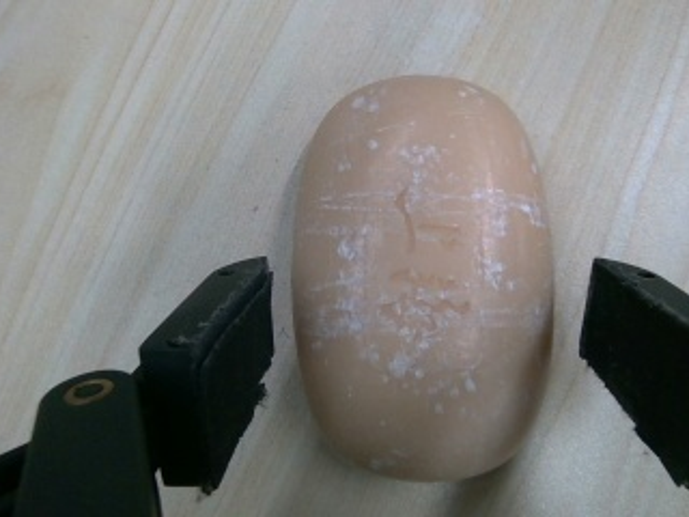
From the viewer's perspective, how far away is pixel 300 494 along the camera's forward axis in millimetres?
119

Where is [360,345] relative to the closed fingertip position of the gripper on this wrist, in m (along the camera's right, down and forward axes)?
(-0.017, 0.010, -0.017)

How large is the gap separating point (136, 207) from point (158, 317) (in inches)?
1.21

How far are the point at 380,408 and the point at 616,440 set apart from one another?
66 mm

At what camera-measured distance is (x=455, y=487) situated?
0.376 feet

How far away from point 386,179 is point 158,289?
0.232 feet

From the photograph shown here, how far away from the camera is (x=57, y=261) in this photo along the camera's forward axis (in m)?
0.13

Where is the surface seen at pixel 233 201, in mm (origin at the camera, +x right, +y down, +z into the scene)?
(-30, -15, 130)

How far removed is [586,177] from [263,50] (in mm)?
96

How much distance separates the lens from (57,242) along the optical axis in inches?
5.32

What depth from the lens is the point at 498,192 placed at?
0.10 metres

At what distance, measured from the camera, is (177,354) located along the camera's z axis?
6.7 cm

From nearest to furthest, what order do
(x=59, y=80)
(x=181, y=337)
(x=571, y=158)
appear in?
(x=181, y=337), (x=571, y=158), (x=59, y=80)

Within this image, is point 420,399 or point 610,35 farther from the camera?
point 610,35

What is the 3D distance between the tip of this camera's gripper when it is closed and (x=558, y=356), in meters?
0.04

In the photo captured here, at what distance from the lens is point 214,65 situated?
0.14 m

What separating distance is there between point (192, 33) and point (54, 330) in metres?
0.09

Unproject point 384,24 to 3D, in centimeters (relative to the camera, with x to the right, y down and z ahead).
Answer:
(1.1, -6.6, 13.1)

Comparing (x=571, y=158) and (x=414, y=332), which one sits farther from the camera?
(x=571, y=158)

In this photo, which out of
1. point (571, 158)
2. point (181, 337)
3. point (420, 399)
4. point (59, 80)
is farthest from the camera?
point (59, 80)

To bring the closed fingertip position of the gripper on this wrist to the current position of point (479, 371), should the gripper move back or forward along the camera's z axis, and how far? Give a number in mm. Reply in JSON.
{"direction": "back", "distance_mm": 21}

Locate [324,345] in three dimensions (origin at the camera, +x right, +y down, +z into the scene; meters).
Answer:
(-0.004, 0.018, 0.098)

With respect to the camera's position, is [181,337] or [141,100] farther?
[141,100]

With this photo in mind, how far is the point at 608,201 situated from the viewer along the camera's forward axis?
0.386ft

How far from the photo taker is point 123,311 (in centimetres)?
13.0

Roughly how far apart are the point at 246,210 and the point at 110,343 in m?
0.05

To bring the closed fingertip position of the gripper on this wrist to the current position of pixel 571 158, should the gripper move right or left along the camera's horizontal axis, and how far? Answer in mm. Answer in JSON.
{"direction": "right", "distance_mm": 41}
